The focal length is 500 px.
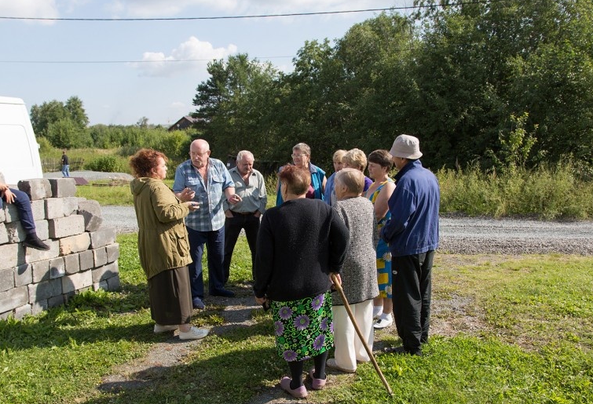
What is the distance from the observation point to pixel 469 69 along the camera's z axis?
1972 cm

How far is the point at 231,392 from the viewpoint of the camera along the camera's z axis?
389cm

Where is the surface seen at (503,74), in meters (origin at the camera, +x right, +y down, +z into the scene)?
(8.00, -4.93, 19.67)

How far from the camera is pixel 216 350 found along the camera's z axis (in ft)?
15.3

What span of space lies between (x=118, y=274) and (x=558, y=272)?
617 cm

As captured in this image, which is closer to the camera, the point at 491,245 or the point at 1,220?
the point at 1,220

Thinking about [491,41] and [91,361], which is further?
[491,41]

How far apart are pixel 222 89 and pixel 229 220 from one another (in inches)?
1711

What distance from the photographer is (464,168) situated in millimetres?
18890

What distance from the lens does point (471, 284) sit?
6595mm

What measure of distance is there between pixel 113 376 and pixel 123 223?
28.3 feet

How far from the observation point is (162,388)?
3.95 meters

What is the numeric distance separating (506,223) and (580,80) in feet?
25.9

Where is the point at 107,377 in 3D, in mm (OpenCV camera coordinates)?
(-1637, 1527, 4187)

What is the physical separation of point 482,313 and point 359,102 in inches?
812

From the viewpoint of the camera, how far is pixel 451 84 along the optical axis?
20.4 m

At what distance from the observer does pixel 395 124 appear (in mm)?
22612

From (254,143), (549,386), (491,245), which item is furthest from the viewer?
(254,143)

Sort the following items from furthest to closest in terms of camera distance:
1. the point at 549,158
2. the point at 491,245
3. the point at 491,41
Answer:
the point at 491,41 → the point at 549,158 → the point at 491,245

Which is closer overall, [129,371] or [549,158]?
[129,371]

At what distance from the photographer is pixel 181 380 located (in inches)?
161

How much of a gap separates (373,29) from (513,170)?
698 inches

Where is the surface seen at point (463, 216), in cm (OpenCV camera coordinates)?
(407, 35, 1230)
